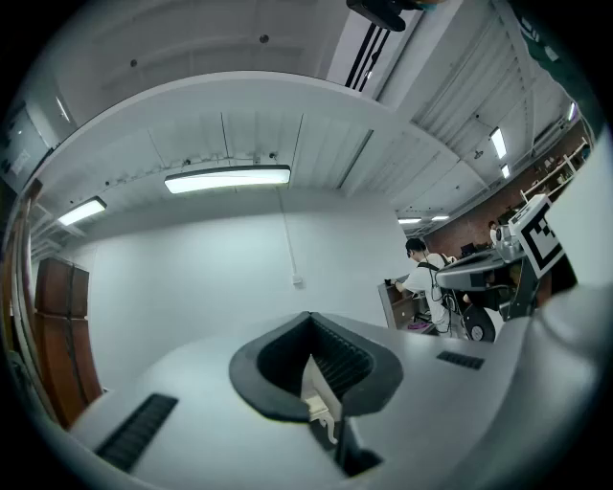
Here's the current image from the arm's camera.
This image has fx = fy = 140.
Quick one: depth of pixel (354, 116)? In metres, please. No need to be exact. Reply in plain English.
=> It's about 1.0 metres away.
what is distance between pixel (221, 136) and pixel (354, 116)
In metres, please. No need to be exact. Reply in plain English.
=> About 1.2 metres.
Distance from pixel (280, 191) to pixel (371, 155)? In metres, please. No need to be exact. Reply in plain English.
=> About 1.3 metres apart.
What's the distance between pixel (351, 142) and pixel (408, 321)? In metres, please. No need to be exact. Reply in plain English.
=> Somewhere around 2.4 metres.
Estimate depth: pixel (280, 191). In metres, please. No need to be exact. Reply in plain English.
=> Close to 1.9 metres.
Find the distance between pixel (221, 136) and the camera. In metres, please. No need to be exact. Reply in plain English.
=> 1.0 metres.
Depth of pixel (350, 213) from the viewer? In metres, please. No need to be exact. Reply in plain English.
=> Somewhere near 2.1 metres.
